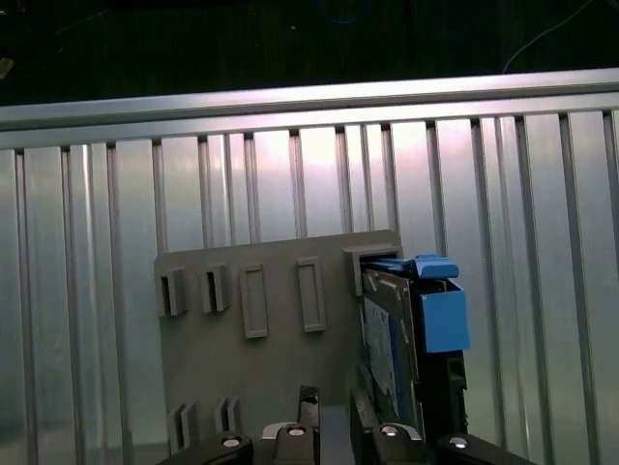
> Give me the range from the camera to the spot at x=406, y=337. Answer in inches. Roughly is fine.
7 in
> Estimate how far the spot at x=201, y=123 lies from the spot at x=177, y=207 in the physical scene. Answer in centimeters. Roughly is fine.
7 cm
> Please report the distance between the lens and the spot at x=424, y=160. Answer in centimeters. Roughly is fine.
33 cm
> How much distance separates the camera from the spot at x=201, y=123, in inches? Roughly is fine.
13 in
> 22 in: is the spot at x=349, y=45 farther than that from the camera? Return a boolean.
true
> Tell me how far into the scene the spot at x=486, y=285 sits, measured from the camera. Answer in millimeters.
328 mm
